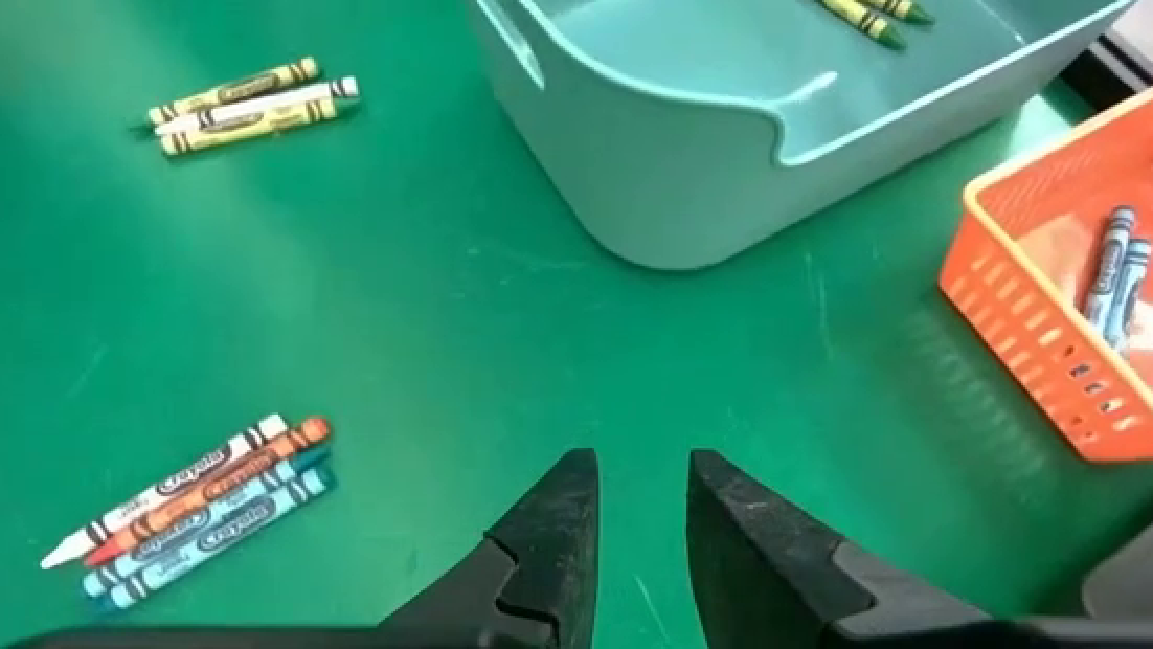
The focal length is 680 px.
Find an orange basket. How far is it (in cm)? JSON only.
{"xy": [1135, 155], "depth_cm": 28.1}
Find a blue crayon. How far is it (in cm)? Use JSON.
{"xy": [103, 576], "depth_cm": 23.4}
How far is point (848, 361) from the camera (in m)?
0.269
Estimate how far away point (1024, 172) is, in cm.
23.9
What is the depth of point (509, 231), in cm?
29.3
